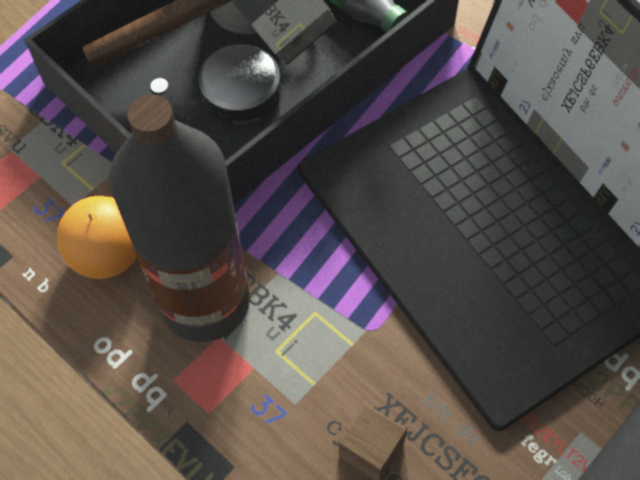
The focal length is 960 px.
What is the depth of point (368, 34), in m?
1.069
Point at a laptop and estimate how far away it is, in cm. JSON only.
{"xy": [508, 202], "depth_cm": 95.6}
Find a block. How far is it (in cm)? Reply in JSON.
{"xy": [372, 442], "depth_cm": 81.5}
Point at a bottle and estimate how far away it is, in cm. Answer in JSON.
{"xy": [181, 222], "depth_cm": 70.0}
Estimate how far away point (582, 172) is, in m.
0.947
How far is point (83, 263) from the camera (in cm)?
88.7
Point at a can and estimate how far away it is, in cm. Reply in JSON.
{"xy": [240, 84], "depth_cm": 99.6}
